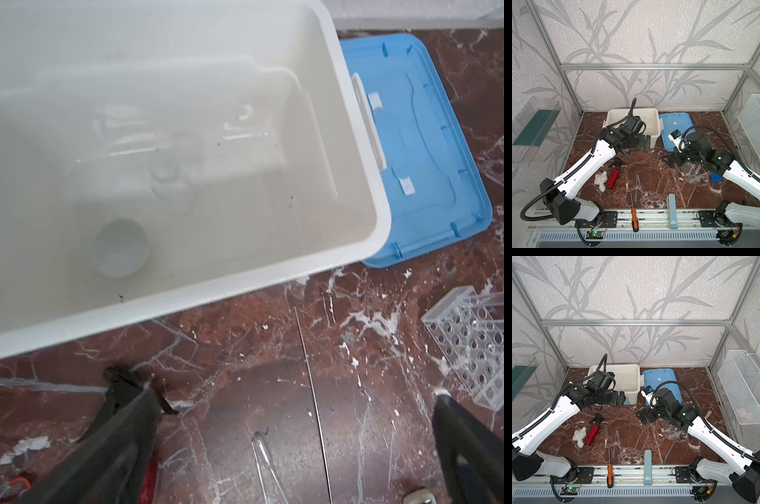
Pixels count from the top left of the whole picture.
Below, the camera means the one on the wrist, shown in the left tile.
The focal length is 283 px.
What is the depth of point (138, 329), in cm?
33.4
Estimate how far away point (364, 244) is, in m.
0.219
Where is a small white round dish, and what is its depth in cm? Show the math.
Position in the image: (121, 246)
Endpoints: (101, 230), (140, 269)
Apparent size = √((140 - 101)² + (269 - 230)²) = 55 px
Physical size ≈ 5.9 cm
Distance = focal length × physical size / apparent size = 283 × 5.9 / 55 = 30.4 cm
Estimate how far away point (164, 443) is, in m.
0.317
